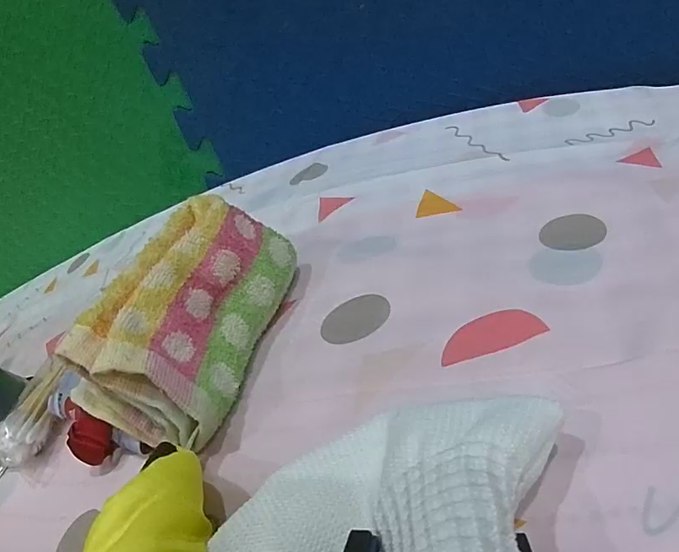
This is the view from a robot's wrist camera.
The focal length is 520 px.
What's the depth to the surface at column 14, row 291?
~59.8cm
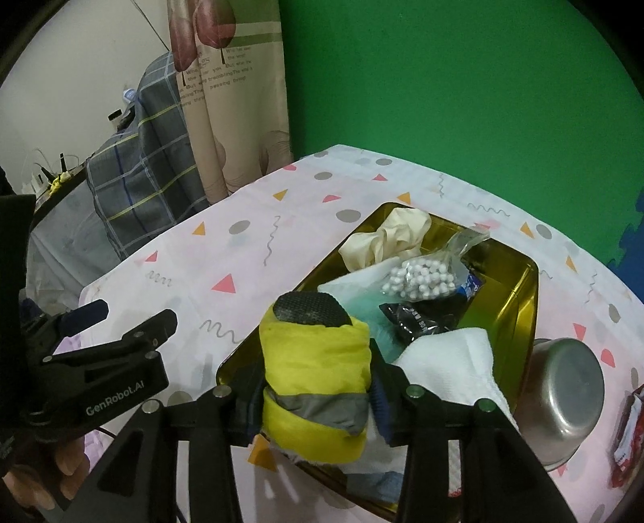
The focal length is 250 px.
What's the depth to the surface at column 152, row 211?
~57.9cm
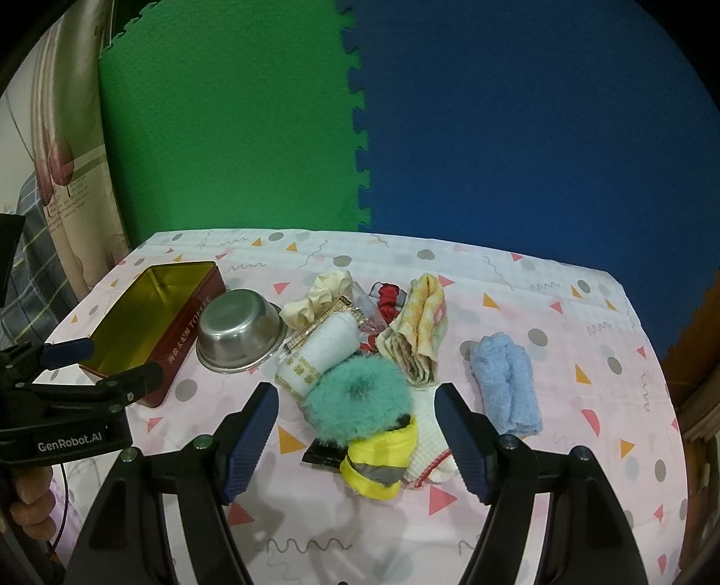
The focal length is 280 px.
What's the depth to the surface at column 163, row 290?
~41.6cm
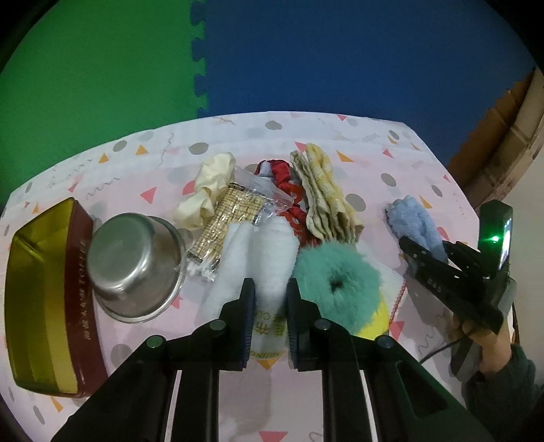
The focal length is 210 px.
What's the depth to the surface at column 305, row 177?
~21.8cm
